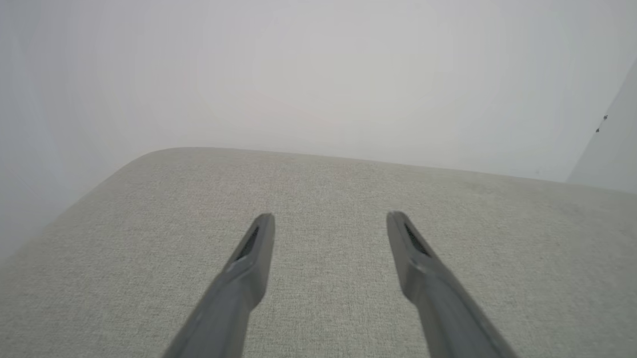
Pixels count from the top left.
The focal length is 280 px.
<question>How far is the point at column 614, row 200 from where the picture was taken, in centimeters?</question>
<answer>47.3</answer>
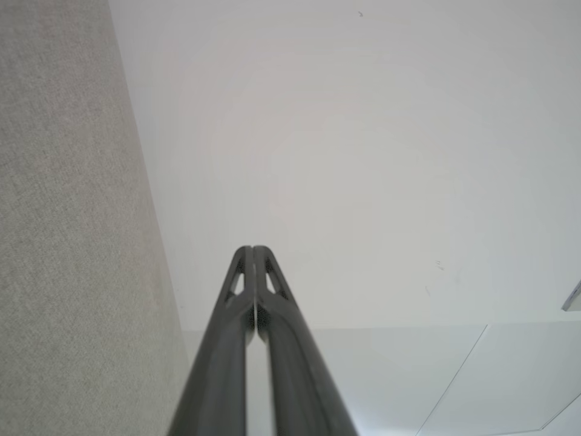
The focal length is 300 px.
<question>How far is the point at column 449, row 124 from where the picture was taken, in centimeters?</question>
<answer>52.5</answer>
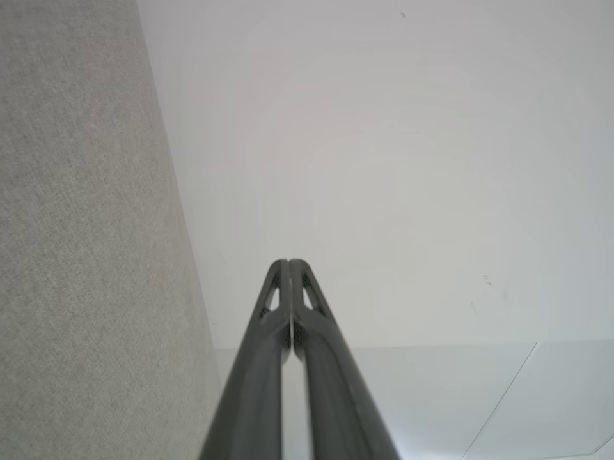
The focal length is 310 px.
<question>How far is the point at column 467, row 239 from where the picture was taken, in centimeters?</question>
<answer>62.4</answer>
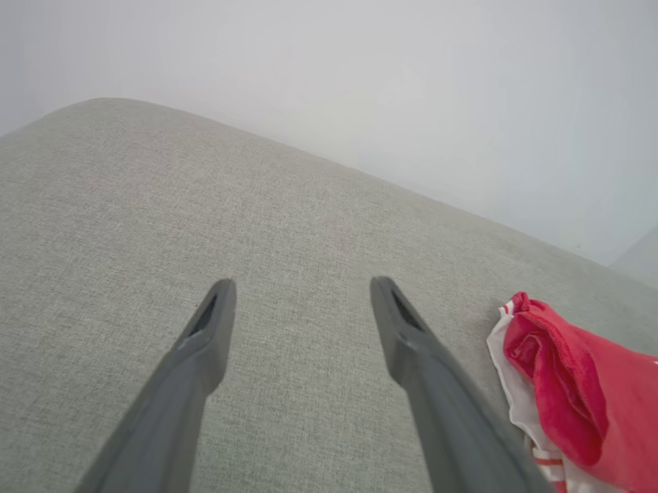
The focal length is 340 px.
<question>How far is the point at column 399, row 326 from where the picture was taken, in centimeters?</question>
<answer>8.4</answer>
